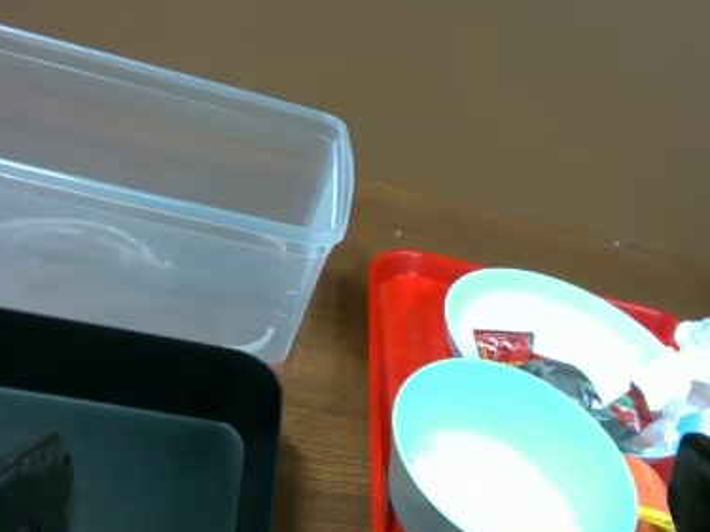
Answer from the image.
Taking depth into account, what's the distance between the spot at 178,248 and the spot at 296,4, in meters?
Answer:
Roughly 0.330 m.
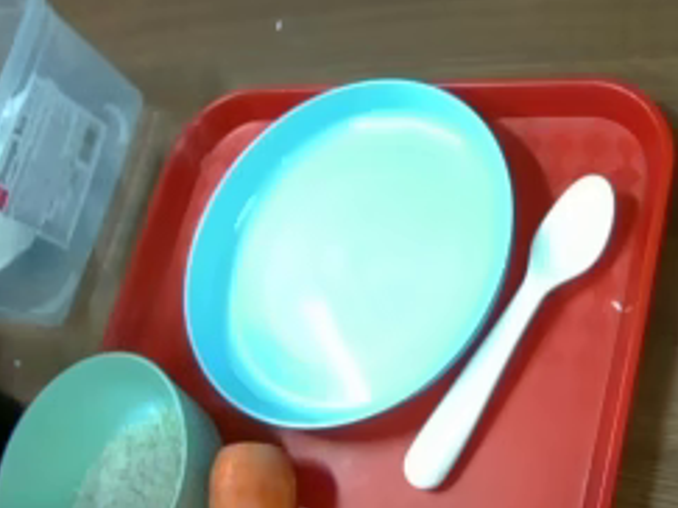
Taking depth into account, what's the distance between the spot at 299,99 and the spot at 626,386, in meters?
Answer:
Roughly 0.267 m.
